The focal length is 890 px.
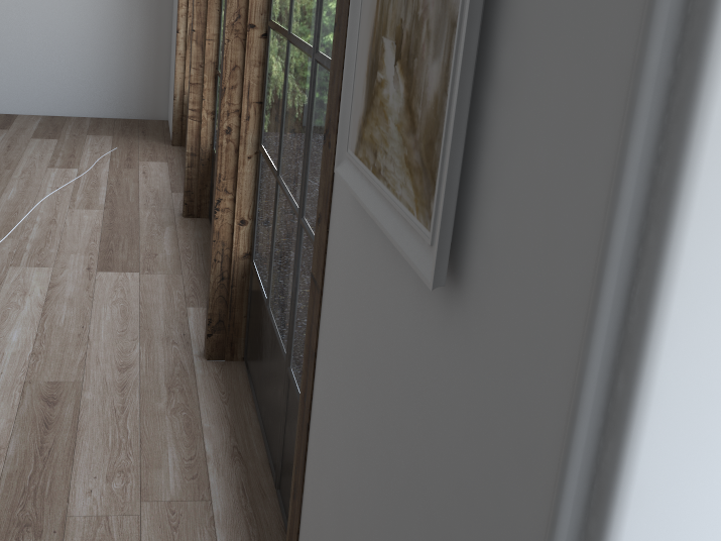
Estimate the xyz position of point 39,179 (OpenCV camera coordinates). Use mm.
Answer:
(-2012, -566, 5394)

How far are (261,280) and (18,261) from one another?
1656 millimetres

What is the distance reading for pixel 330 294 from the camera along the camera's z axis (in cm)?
138

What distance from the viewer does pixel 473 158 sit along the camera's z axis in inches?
32.5

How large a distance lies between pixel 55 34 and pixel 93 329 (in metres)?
4.32

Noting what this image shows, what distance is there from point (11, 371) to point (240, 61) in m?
1.37

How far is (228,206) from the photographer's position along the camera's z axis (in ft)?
10.4

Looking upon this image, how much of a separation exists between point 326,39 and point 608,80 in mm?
1576

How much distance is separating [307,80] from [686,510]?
1.84 m

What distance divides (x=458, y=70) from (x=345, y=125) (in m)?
0.43

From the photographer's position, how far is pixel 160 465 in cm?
270

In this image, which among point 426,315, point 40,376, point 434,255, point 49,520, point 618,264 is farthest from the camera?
point 40,376

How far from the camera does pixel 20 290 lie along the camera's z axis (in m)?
3.77

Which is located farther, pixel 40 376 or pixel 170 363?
pixel 170 363

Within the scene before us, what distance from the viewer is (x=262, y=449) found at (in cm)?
285

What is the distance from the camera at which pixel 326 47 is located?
2097 millimetres

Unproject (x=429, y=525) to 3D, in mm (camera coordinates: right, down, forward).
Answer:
(68, 255, 938)

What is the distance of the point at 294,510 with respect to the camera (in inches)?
63.2

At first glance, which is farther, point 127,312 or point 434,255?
point 127,312

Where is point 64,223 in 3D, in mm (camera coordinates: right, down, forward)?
(-1593, -246, 4655)

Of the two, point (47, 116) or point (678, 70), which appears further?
point (47, 116)

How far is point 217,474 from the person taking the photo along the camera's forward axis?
2.69 m

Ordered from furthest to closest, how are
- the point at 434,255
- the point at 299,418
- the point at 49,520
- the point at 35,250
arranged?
the point at 35,250, the point at 49,520, the point at 299,418, the point at 434,255
